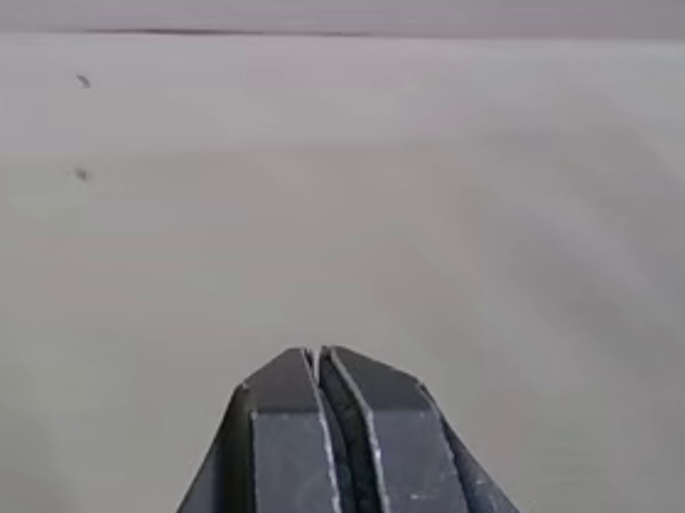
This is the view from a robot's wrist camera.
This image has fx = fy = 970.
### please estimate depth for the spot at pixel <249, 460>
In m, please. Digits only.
0.071

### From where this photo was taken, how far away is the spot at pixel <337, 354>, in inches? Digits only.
3.4

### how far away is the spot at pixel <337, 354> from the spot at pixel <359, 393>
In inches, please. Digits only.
0.3

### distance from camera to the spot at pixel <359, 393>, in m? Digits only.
0.079

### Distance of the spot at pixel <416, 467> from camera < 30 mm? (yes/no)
no

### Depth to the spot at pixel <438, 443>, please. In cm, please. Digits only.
7.4

